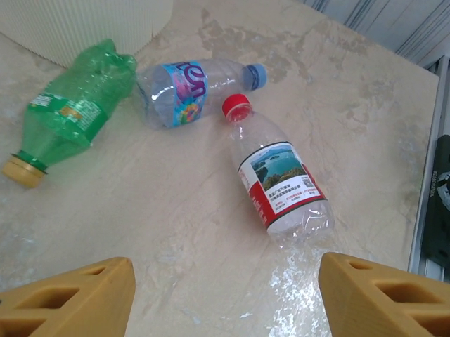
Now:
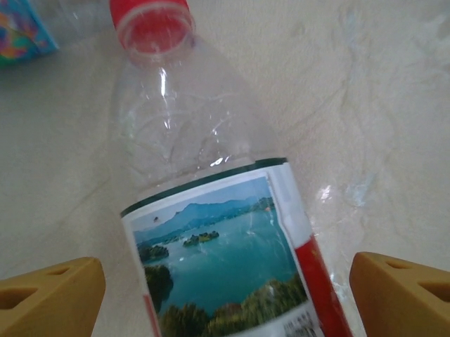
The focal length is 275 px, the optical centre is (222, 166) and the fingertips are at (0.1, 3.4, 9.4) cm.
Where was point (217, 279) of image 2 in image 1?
[281, 166]
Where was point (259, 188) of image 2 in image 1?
[287, 147]
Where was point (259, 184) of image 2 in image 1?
[287, 146]
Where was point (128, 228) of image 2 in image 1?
[247, 163]
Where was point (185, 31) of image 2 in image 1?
[249, 110]
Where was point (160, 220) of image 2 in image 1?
[261, 155]
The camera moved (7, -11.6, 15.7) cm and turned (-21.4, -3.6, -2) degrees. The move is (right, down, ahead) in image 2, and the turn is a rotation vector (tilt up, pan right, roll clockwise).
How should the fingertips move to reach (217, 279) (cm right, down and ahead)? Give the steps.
In image 1: (281, 166)
Lens distortion: small
With the camera's turn undone = (281, 166) rotated by (21.4, 3.6, 2) degrees = (306, 60)
Disparity in y = 60 − 279 = -219 px
Pixels from centre = 60 − 166 = -106 px
Depth = (focal length × move down − pixels from centre × move ahead) ÷ disparity = (275 × (-11.6) − (-106) × 15.7) ÷ (-219) = (-3190 − (-1664.2)) ÷ (-219) = -1525.8 ÷ (-219) = 7.0 cm
Right of the camera = (x − centre x) × depth ÷ focal length = (217 − 222) × 7.0 ÷ 275 = -0.1 cm
Down from the camera = (y − centre y) × depth ÷ focal length = (279 − 166) × 7.0 ÷ 275 = 2.9 cm
From the fingertips = (right, down, depth) − fingertips = (-0.1, 2.9, 7.0) − (0.1, 3.4, 9.4) = (-0.2, -0.5, -2.4) cm
If I closed now, would that point be between the fingertips? maybe
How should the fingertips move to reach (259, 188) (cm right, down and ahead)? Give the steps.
In image 1: (287, 147)
Lens distortion: small
With the camera's turn undone = (287, 147) rotated by (21.4, 3.6, 2) degrees = (316, 37)
Disparity in y = 37 − 188 = -151 px
Pixels from centre = 37 − 166 = -129 px
Depth = (focal length × move down − pixels from centre × move ahead) ÷ disparity = (275 × (-11.6) − (-129) × 15.7) ÷ (-151) = (-3190 − (-2025.3)) ÷ (-151) = -1164.7 ÷ (-151) = 7.7 cm
Right of the camera = (x − centre x) × depth ÷ focal length = (259 − 222) × 7.7 ÷ 275 = 1.0 cm
Down from the camera = (y − centre y) × depth ÷ focal length = (188 − 166) × 7.7 ÷ 275 = 0.6 cm
From the fingertips = (right, down, depth) − fingertips = (1.0, 0.6, 7.7) − (0.1, 3.4, 9.4) = (0.9, -2.8, -1.7) cm
If I closed now, would that point be between the fingertips? no
